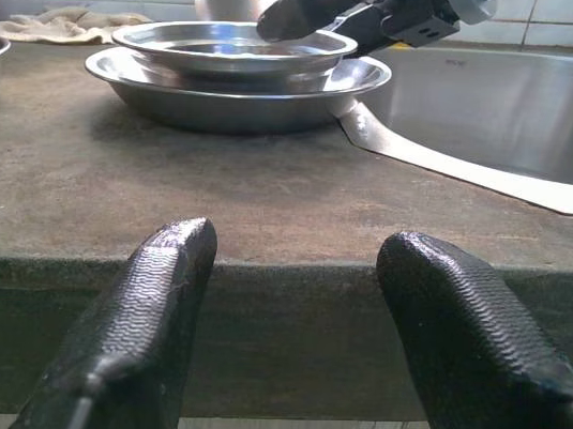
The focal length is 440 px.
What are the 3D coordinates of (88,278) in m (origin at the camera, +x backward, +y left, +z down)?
(-0.135, 0.062, 0.020)

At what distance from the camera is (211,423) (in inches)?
7.92

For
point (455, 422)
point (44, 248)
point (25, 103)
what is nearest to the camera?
point (455, 422)

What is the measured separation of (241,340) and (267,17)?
188mm

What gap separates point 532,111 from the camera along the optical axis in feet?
2.036

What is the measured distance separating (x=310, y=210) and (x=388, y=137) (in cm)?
10.4

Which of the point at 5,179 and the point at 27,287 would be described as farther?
the point at 5,179

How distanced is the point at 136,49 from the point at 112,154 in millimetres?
54

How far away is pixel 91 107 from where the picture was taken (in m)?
0.268

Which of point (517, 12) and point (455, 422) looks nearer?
point (455, 422)

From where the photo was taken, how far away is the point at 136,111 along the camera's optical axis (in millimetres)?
255

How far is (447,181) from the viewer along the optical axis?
0.199 m

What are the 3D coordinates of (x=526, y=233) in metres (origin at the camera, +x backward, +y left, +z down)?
(-0.162, -0.087, 0.007)

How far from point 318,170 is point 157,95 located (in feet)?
0.290

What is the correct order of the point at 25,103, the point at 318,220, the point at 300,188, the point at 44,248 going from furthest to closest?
the point at 25,103 > the point at 300,188 > the point at 318,220 > the point at 44,248

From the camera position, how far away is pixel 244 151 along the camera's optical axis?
0.714ft

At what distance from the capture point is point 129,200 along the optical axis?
165 mm

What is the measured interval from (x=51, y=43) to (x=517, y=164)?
0.642 m

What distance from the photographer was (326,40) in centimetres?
27.3

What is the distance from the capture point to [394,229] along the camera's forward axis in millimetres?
158

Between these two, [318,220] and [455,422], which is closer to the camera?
[455,422]

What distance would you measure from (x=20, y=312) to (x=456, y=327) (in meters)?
0.135

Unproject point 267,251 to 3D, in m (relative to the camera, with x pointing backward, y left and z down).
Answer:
(-0.141, 0.006, 0.012)
